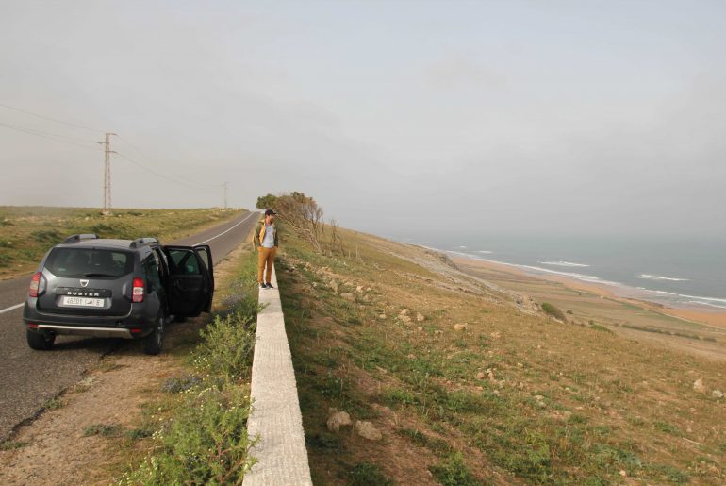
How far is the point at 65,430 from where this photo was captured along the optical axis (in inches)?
164

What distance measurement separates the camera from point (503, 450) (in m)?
5.70

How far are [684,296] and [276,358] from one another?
309ft

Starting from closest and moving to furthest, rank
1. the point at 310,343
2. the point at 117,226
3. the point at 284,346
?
the point at 284,346 < the point at 310,343 < the point at 117,226

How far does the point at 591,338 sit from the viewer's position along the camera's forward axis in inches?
591

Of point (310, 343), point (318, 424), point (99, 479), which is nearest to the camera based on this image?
point (99, 479)

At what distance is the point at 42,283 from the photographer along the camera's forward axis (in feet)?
19.2

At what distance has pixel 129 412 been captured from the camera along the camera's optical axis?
15.1 feet

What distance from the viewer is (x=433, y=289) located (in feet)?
76.3

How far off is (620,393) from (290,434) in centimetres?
909

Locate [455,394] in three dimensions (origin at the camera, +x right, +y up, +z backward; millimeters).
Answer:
(1630, -2665, -7359)

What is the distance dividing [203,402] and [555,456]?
4856 millimetres

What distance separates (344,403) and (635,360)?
1123 centimetres

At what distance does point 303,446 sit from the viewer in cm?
341

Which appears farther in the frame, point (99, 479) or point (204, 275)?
point (204, 275)

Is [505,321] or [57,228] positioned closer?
[505,321]

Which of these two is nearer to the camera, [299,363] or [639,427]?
[299,363]

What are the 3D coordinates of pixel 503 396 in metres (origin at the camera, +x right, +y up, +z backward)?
(2.72, -2.96, -8.09)

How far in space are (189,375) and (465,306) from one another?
1369 centimetres

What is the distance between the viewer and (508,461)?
5.38 m

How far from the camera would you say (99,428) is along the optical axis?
4.21 meters

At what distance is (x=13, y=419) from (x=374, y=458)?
12.2 ft

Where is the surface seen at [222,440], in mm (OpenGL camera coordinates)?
(-1119, -1575, -3350)
